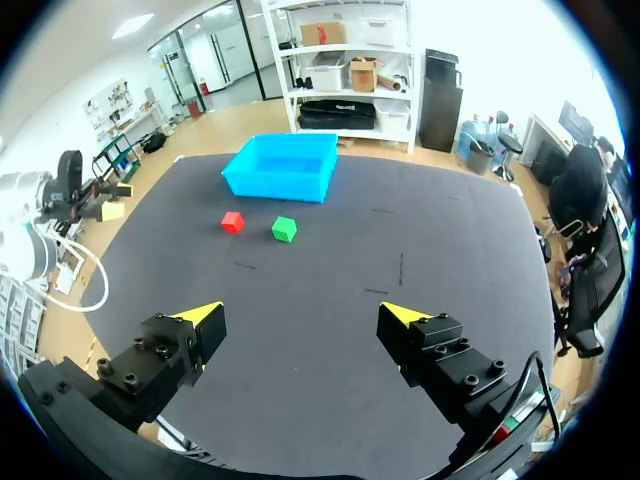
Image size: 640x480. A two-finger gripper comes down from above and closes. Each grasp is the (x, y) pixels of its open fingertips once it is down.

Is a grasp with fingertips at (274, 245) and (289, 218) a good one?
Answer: Yes

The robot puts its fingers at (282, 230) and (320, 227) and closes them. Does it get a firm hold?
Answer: No

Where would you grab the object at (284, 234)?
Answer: [[272, 244], [293, 218]]

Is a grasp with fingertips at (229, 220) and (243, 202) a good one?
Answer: No

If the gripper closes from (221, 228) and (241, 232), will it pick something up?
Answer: Yes

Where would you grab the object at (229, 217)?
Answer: [[225, 240], [242, 211]]

